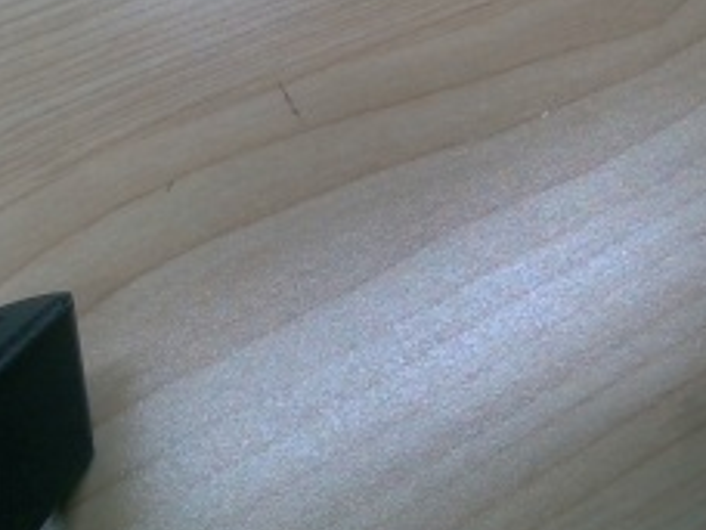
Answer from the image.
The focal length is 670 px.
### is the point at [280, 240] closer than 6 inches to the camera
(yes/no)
yes

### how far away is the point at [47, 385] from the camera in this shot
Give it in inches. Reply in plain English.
Around 3.0 inches.

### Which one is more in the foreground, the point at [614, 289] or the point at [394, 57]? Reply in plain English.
The point at [614, 289], by the look of it.

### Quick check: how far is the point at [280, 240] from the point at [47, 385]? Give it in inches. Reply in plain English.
Estimated: 1.9 inches.

